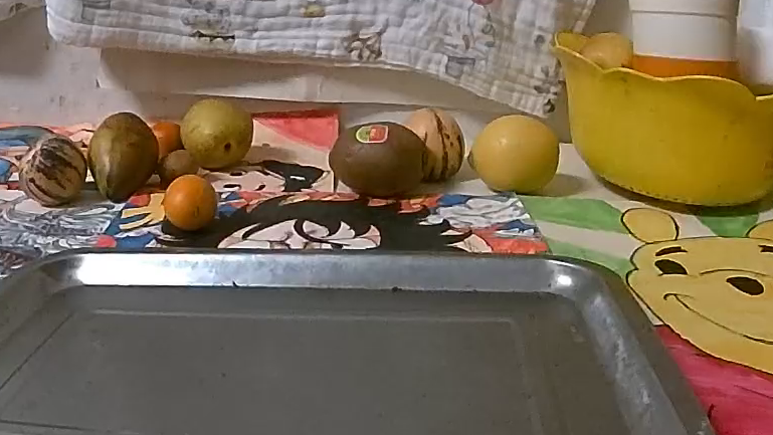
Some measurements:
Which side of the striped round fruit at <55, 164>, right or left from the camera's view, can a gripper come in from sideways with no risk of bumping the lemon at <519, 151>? Left.
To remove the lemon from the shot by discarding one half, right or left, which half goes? Right.
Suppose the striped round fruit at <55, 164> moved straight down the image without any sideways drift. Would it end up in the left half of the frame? Yes.
